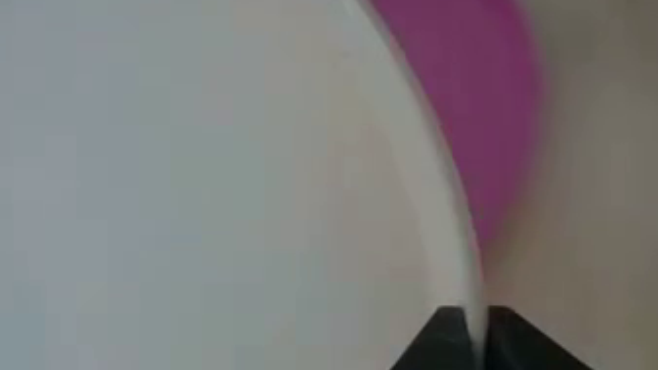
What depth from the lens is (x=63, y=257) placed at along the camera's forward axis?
0.181 m

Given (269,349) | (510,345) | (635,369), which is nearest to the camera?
(510,345)

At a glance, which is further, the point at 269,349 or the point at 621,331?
the point at 621,331

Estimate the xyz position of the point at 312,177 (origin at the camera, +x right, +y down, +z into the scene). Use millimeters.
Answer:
(-3, -2, 147)

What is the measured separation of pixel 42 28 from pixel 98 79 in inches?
0.80

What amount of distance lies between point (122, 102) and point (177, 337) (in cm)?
6.1

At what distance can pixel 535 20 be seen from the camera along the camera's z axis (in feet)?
1.026

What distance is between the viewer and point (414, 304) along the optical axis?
134 millimetres

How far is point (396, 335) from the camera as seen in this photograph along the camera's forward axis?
0.443ft

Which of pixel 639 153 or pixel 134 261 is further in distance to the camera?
pixel 639 153

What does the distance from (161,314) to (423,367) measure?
10.5 cm

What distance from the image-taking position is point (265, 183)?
15.3cm

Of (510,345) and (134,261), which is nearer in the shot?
(510,345)

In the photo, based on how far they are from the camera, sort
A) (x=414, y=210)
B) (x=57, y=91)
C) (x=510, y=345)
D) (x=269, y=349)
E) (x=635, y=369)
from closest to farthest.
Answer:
(x=510, y=345)
(x=414, y=210)
(x=269, y=349)
(x=57, y=91)
(x=635, y=369)

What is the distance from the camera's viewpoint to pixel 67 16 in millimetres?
174

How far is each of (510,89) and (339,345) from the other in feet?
0.648

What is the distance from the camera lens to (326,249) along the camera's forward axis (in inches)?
5.72

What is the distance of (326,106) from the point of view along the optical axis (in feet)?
0.472

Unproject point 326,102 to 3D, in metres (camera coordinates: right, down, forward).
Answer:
(0.000, -0.018, 0.144)

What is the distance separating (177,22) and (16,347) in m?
0.101

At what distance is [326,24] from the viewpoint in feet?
0.466

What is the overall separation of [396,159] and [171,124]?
0.061m

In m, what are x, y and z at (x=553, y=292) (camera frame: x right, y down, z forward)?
(0.107, 0.051, 0.289)
